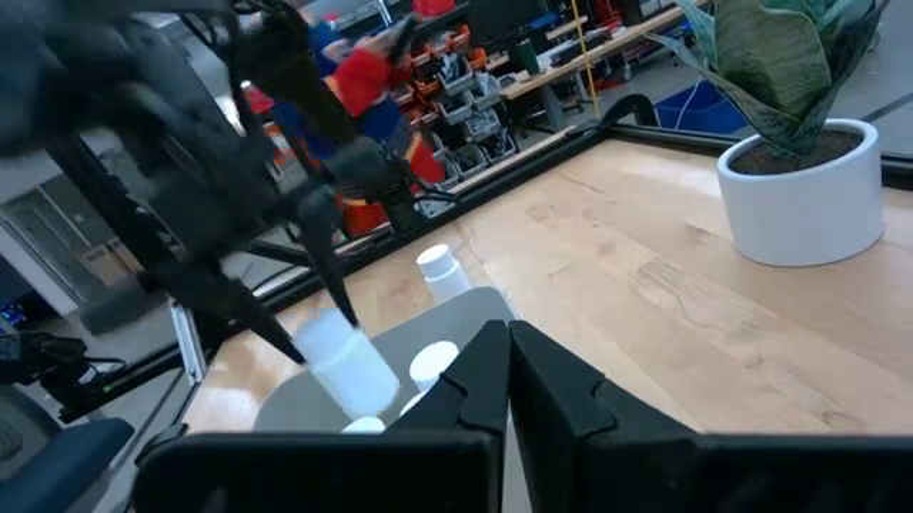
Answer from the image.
Would the plant pot located at (x=806, y=218) have to shift to the right or to the left to be centred horizontally in the shot? Return JSON.
=> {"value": "left"}
In the image, should the plant pot located at (x=806, y=218) move up or down to reach the white cap located at (x=435, y=356)? Return JSON.
=> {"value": "down"}
To reach the plant pot located at (x=806, y=218) in this image, which way should the bottle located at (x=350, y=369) go vertically? Return JSON.
=> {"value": "up"}
Is the bottle too wide to fit between the fingers when they open to 2 inches? Return JSON.
=> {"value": false}
Moving the plant pot located at (x=806, y=218) horizontally to reach the bottle: right or left? Return JSON.
=> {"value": "left"}
Which way across the photo must the white cap located at (x=435, y=356) be dragged so that it reaches the plant pot located at (x=806, y=218)? Answer right or left. Return JSON.
=> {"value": "right"}
